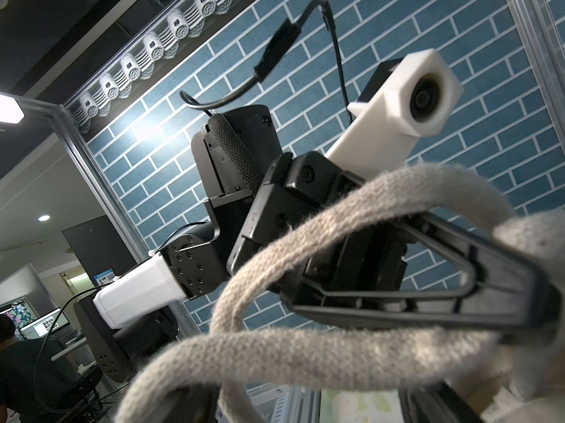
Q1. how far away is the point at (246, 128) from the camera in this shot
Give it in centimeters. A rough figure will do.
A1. 17 cm

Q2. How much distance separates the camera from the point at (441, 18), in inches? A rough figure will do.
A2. 18 in

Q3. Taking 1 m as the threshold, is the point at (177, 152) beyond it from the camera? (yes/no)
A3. No

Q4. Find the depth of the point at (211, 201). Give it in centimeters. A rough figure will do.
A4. 20 cm

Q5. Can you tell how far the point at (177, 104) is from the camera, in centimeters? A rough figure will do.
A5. 63 cm

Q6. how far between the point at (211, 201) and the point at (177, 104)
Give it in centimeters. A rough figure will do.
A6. 53 cm

